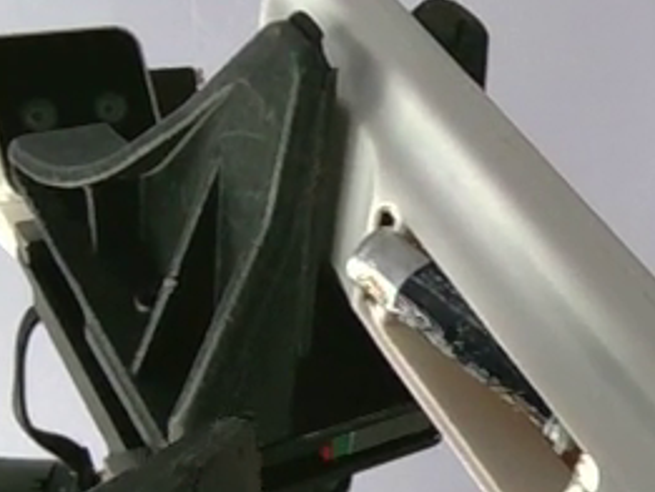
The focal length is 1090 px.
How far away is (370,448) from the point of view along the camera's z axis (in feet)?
0.73

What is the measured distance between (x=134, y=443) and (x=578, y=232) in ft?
0.36

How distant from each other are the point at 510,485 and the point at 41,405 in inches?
24.31

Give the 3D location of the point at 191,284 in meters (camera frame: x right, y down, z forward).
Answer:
(-0.023, 0.007, 0.207)

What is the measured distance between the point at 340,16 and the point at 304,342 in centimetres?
5.6

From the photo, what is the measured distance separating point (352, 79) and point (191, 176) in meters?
0.05

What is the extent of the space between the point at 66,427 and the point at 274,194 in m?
0.59

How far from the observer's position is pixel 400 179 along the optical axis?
0.16 m

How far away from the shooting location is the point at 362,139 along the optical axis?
17.2cm

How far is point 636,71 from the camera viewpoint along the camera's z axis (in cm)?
68.8

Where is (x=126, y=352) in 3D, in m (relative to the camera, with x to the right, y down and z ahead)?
(-0.037, 0.021, 0.219)

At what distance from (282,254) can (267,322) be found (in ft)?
0.05

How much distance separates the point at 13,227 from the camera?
0.27 metres

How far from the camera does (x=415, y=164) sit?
161 millimetres

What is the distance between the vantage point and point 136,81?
0.31 metres

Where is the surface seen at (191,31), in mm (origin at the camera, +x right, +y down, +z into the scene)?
(-79, -132, 716)

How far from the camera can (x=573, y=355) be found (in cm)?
13.6

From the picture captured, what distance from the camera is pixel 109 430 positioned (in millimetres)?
230
